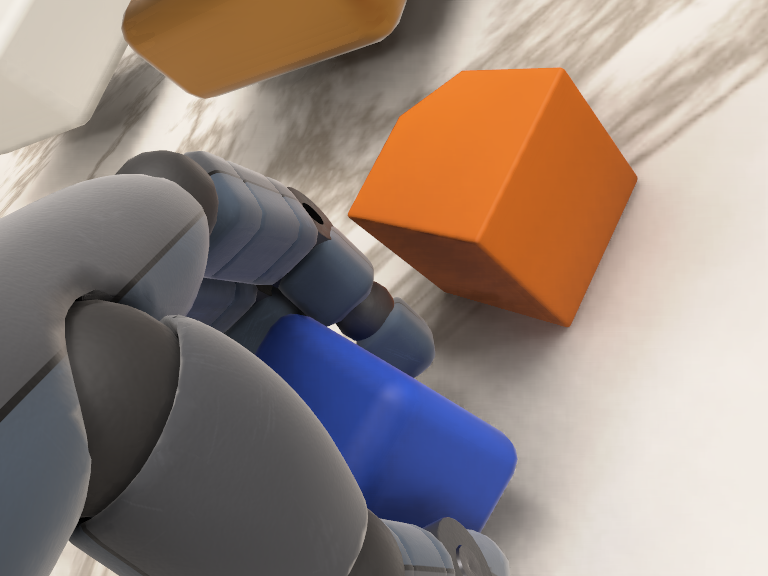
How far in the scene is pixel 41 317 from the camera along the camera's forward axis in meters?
0.065

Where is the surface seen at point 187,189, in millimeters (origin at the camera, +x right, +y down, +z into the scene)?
(-32, -16, 112)

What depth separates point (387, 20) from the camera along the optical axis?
226 mm

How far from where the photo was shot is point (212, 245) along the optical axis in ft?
0.398

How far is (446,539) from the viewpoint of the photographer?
0.113m

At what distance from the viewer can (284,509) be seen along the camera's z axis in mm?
76

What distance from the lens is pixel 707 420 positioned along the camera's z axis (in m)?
0.143

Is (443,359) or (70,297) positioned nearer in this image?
(70,297)

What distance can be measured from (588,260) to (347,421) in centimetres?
8.3

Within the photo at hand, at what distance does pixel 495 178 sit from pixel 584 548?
0.264 feet

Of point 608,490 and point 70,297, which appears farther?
point 608,490

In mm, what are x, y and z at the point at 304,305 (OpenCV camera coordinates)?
(-18, 4, 155)

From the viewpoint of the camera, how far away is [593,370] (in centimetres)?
16.3

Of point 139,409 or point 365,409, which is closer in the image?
point 139,409

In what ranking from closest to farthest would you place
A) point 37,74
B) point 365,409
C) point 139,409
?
1. point 139,409
2. point 365,409
3. point 37,74

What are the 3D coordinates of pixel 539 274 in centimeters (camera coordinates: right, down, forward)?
(3.6, -0.3, 15.9)

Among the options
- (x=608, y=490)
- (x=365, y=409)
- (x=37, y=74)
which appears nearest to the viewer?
(x=365, y=409)

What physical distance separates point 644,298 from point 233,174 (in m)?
0.099

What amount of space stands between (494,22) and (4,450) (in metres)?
0.230

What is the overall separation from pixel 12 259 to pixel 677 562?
12.7 centimetres

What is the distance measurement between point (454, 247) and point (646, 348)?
5.0cm

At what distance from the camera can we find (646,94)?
19.0 centimetres

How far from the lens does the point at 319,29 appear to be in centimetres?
23.1
